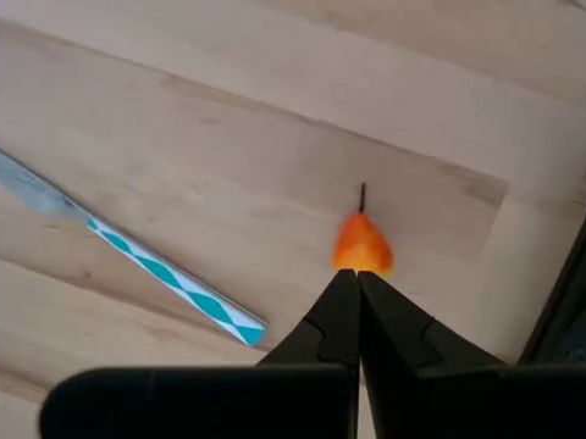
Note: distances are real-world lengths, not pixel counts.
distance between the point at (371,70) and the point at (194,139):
10.2 cm
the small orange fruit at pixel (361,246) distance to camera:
19.0 cm
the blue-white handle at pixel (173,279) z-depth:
22.8 cm
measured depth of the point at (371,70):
19.9 cm
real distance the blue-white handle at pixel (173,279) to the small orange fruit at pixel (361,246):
10.9 cm
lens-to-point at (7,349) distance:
26.9 cm
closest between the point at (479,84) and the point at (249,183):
the point at (479,84)
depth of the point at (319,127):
20.8 cm
